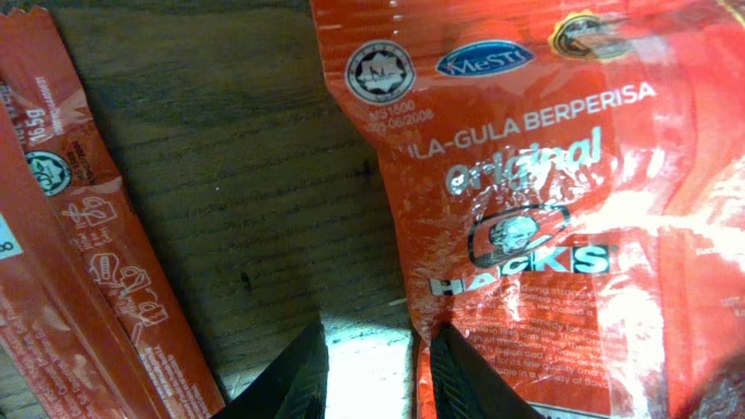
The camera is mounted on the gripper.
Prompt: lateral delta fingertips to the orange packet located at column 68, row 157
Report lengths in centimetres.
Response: left by 5.5

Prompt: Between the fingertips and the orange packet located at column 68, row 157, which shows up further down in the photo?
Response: the fingertips

